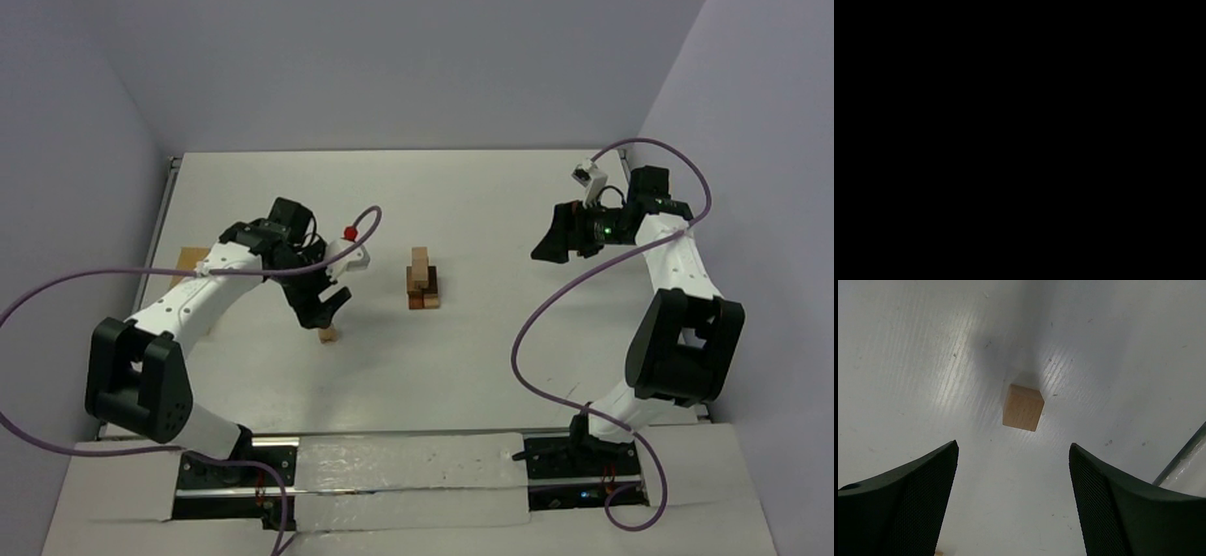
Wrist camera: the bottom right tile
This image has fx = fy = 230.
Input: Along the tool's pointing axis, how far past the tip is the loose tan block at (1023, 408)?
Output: About 45 mm.
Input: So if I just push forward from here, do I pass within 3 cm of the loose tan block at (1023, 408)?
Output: Yep
